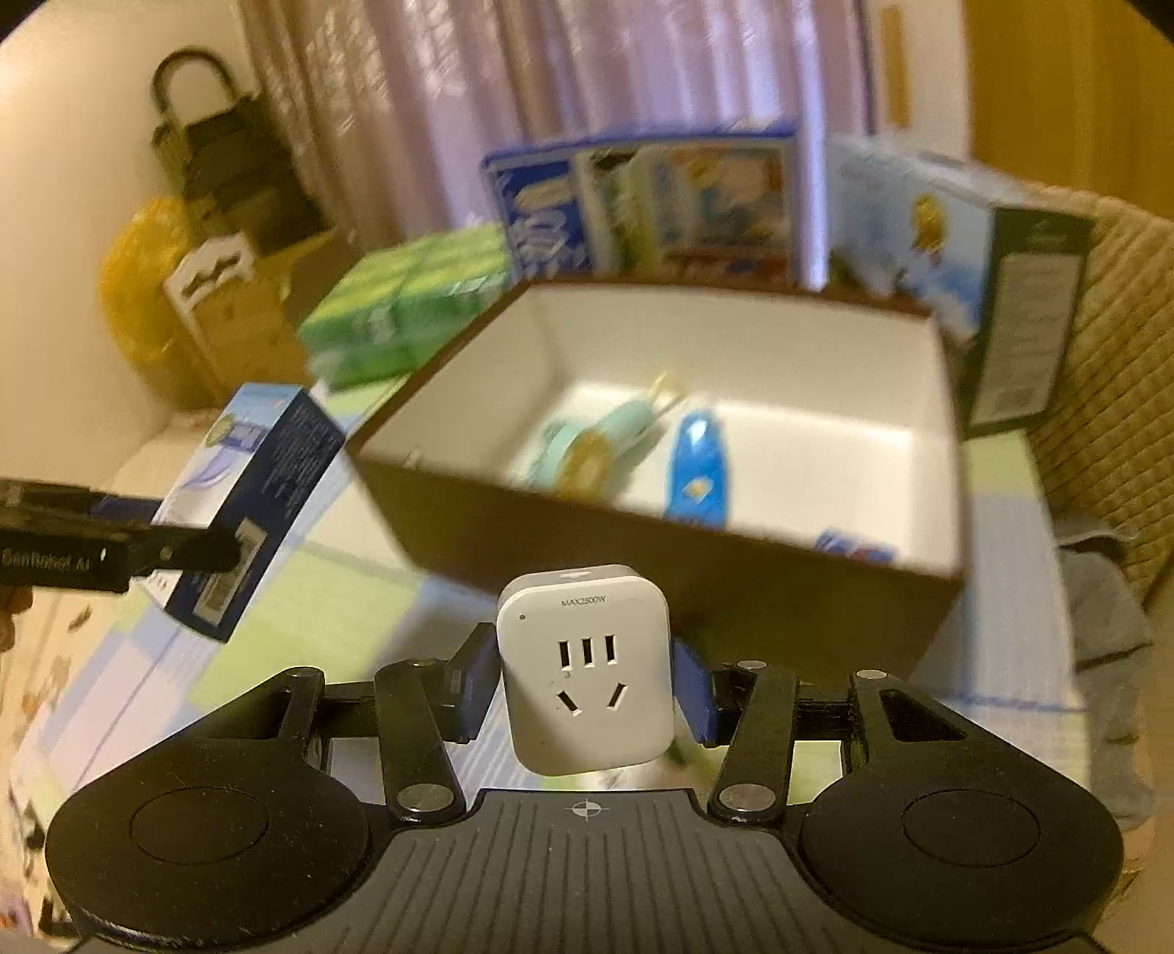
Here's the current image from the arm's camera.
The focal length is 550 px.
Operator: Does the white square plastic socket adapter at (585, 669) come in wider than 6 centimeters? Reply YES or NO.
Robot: NO
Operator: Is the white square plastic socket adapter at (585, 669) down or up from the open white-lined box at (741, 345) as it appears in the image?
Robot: down
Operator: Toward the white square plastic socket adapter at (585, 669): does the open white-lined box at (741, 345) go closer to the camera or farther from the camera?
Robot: closer
